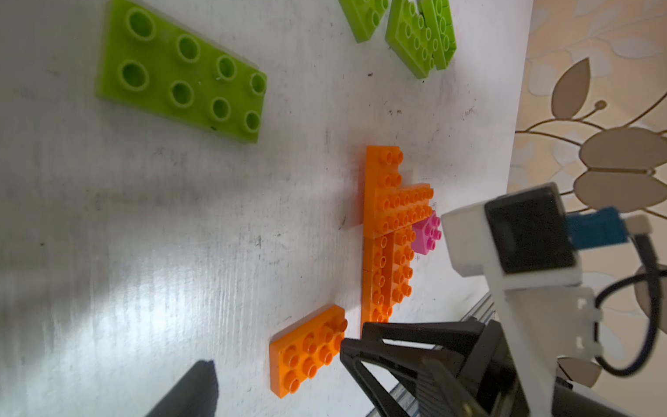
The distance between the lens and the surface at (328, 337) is 8 inches.
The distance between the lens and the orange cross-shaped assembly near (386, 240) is 9 inches.
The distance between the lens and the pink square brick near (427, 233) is 11 inches.
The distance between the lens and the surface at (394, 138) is 10 inches.
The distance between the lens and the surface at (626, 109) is 23 inches.
